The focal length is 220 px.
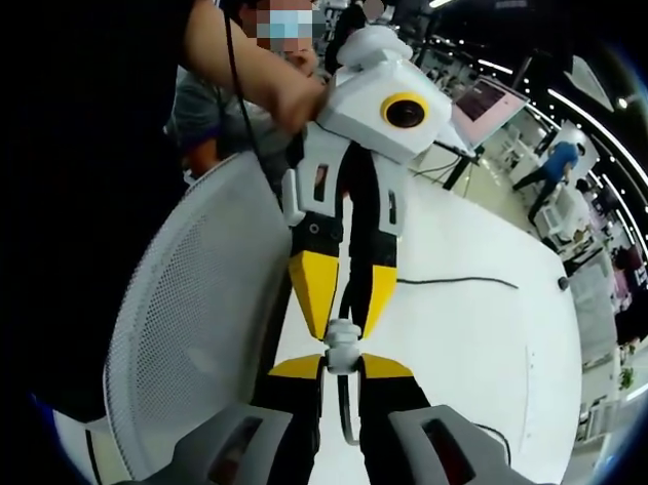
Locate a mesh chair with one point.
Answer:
(189, 304)

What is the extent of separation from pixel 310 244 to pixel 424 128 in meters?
0.099

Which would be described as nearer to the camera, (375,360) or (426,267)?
(375,360)

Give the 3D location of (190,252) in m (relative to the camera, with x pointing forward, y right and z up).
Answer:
(0.200, -0.142, -0.010)

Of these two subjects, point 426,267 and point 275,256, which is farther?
point 426,267

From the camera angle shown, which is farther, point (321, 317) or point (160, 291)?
point (160, 291)

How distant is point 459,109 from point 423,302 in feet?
2.057

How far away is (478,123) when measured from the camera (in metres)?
0.415

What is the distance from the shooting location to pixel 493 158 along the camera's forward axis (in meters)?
3.121

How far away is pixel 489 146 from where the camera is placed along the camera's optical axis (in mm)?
3328

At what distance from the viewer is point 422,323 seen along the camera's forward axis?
325mm

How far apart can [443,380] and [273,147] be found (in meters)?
0.732

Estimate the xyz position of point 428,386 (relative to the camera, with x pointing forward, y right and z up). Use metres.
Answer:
(0.261, 0.166, -0.229)

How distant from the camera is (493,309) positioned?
1.194ft

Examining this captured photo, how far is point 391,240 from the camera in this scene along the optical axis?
14.0 cm

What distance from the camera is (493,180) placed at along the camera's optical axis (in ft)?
8.260

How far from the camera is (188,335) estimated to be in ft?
0.624

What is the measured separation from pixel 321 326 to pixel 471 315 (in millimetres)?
393
